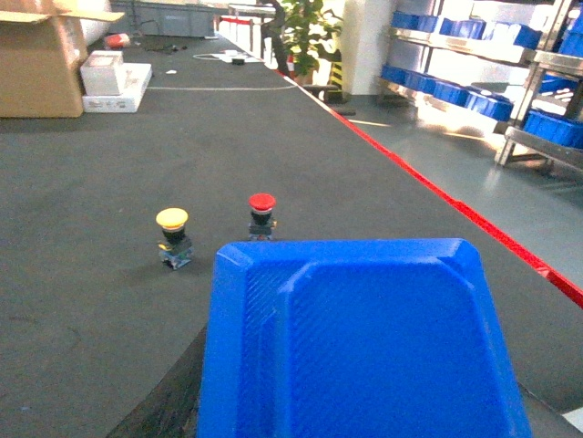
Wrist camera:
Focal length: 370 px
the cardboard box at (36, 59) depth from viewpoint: 35.9 inches
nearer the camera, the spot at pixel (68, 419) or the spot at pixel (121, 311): The spot at pixel (68, 419)
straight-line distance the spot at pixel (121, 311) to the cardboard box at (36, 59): 32.7 inches
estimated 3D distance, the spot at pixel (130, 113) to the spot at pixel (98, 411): 37.6 inches
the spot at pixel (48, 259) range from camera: 20.0 inches
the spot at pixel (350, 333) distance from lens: 2.4 inches
